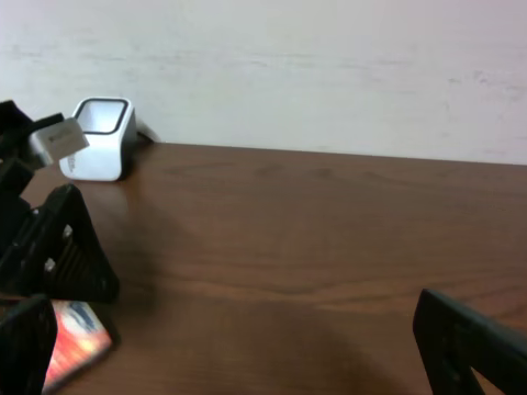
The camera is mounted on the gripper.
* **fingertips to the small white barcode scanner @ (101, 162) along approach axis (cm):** 38
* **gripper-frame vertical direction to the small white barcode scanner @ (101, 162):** down
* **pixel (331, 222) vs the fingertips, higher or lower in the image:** higher
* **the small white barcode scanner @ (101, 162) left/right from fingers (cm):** left 17
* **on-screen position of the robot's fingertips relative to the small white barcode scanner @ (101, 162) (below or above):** below
